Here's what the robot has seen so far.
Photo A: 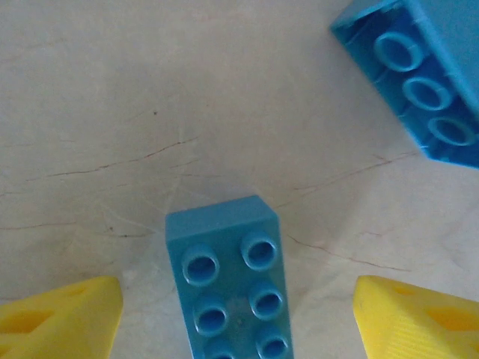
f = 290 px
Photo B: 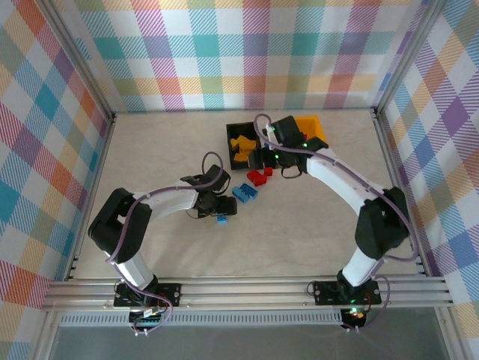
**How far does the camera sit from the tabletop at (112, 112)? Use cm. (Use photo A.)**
8.3 cm

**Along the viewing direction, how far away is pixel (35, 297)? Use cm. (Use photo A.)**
7.4 cm

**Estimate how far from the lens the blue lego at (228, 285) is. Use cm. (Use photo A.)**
8.1 cm

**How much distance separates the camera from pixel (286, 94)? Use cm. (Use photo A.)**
9.3 cm

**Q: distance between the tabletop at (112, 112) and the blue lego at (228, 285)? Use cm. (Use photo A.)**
5.9 cm

